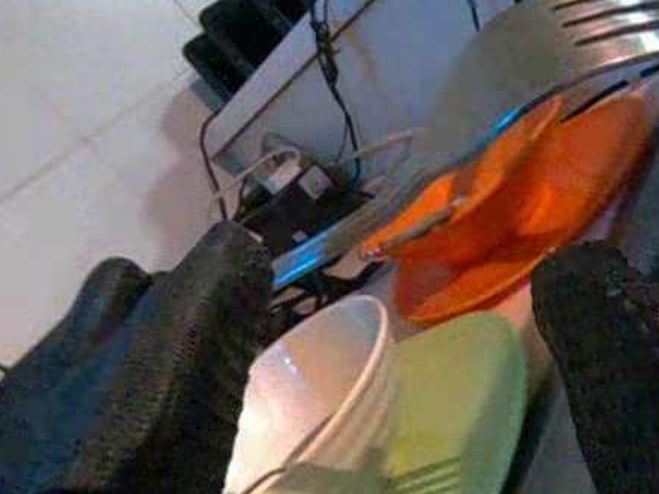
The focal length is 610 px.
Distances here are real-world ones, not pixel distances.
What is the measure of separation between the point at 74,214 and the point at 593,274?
33.05 inches

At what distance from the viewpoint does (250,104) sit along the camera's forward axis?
77.8 centimetres

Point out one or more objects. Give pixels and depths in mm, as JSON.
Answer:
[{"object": "orange bowl", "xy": [545, 186], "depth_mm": 400}]

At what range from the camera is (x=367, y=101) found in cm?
65.2

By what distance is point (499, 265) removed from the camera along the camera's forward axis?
1.281ft

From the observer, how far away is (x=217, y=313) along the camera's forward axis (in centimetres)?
7.8

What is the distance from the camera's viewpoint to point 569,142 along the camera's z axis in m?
0.415

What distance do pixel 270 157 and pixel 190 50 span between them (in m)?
0.201

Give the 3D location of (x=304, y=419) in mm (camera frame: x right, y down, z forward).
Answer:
(-14, 102, 361)

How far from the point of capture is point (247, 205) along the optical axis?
77.9 cm

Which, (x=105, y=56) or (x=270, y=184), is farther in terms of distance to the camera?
(x=105, y=56)

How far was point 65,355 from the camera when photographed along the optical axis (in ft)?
0.503

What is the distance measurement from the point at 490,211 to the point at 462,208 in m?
0.024

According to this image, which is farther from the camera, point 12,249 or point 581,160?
point 12,249

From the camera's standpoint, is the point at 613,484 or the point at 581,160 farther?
the point at 581,160

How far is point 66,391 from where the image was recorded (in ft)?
0.214

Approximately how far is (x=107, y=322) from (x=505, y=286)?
259mm

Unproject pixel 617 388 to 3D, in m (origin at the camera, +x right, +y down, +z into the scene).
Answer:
(0.038, 0.018, 0.076)
